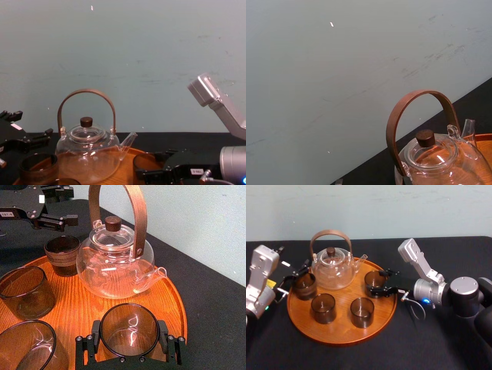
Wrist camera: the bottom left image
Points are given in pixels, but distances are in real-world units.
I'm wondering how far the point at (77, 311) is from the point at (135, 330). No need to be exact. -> 104 millimeters
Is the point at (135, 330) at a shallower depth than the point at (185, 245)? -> yes
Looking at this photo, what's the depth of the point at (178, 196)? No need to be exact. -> 345 millimeters
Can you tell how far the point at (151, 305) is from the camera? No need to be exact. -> 262 millimeters
